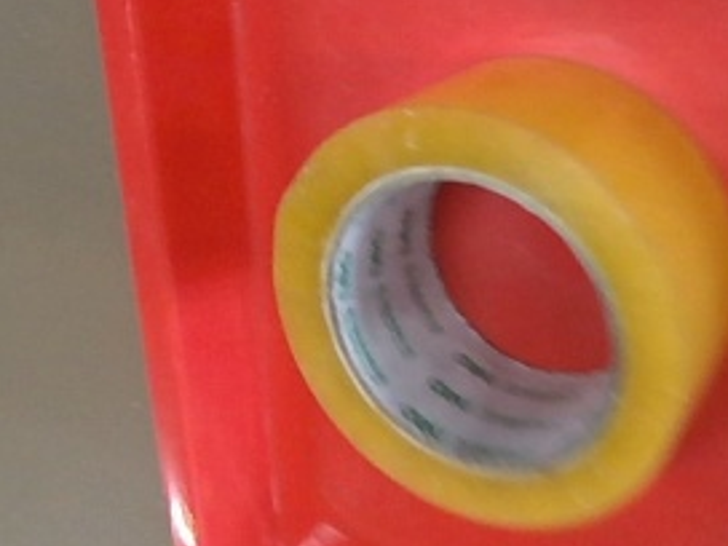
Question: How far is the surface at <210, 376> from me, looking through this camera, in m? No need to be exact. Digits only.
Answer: 0.35

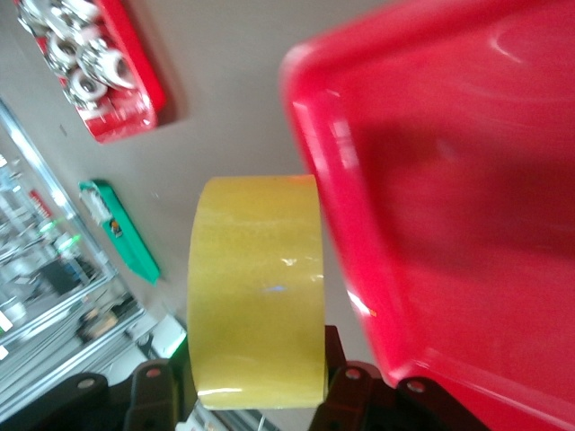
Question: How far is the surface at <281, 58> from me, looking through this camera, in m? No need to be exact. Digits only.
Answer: 0.27

